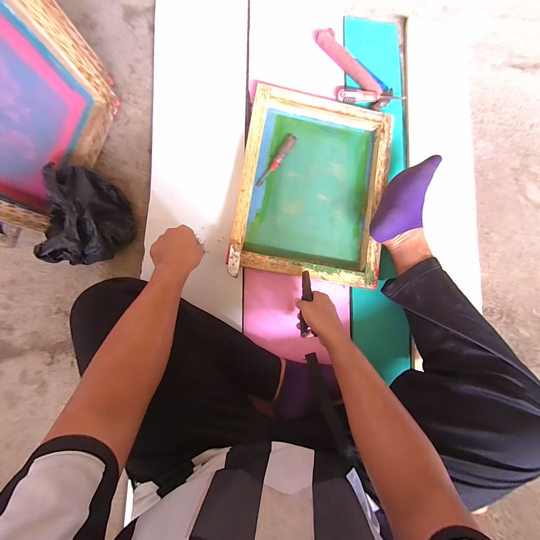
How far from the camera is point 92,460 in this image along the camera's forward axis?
25.3 cm

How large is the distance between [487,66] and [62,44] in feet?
3.597

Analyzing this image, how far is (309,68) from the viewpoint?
2.264 feet

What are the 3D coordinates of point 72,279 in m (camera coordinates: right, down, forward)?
(-0.458, 0.021, 0.582)

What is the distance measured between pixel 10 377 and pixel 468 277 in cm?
115.8

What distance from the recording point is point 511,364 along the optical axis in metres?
0.446

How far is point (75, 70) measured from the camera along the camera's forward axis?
513 millimetres

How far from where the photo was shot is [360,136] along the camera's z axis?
69.2 centimetres

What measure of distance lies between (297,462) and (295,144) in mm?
671

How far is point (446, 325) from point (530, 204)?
532 millimetres

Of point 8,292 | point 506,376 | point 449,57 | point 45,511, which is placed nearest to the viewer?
point 45,511

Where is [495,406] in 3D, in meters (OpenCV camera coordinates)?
(0.381, 0.229, 0.424)

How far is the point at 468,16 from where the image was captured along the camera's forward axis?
74.8cm

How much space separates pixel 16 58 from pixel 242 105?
1.424 feet

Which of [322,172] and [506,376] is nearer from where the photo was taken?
[506,376]

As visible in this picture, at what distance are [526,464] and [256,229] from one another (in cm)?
63.8

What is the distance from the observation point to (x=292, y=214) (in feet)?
2.126

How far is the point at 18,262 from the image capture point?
57.2cm

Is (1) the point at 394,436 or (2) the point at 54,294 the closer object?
(1) the point at 394,436

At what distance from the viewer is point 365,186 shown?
670 mm

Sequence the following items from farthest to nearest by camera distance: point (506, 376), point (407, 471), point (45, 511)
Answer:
point (506, 376) → point (407, 471) → point (45, 511)

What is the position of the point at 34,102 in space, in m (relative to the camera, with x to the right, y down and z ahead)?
(-0.445, -0.316, 0.475)

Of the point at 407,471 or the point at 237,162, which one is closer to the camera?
the point at 407,471
